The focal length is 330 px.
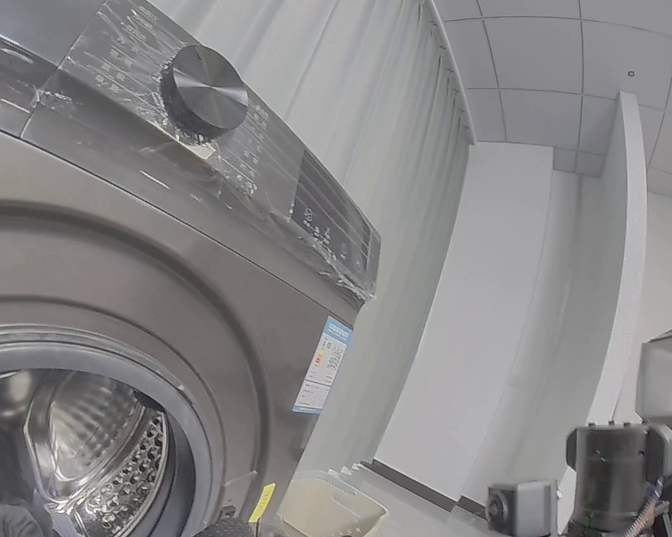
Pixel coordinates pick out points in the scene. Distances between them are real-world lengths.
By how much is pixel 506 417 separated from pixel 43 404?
2642 millimetres

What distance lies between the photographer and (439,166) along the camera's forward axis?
2.28 m

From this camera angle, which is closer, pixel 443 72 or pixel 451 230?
pixel 443 72

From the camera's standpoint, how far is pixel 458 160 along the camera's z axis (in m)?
2.70

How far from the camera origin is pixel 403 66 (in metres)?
1.70

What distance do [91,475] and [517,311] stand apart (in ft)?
8.60

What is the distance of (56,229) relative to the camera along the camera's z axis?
5.55 inches

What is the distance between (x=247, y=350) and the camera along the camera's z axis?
269 millimetres

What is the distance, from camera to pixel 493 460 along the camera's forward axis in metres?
2.11

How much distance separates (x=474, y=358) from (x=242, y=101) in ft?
8.13

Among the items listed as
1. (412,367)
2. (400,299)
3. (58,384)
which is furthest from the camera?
(412,367)

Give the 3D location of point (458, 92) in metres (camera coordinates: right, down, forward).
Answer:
(0.986, -1.367, 2.539)

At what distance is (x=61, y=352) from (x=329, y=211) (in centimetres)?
26.1

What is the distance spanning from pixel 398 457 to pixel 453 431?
0.44 m

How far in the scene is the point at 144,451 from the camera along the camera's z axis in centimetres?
42.4

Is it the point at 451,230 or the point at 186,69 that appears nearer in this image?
the point at 186,69

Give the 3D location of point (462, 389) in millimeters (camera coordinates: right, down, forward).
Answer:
(932, 807, 2275)

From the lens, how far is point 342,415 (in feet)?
5.46

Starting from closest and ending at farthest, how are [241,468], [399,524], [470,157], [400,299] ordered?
[241,468] < [399,524] < [400,299] < [470,157]

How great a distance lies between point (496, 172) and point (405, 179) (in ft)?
4.72

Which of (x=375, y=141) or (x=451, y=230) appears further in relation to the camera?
(x=451, y=230)

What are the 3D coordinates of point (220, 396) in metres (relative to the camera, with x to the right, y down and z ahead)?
(-0.097, 0.109, 0.257)

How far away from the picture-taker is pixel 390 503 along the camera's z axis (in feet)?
5.67
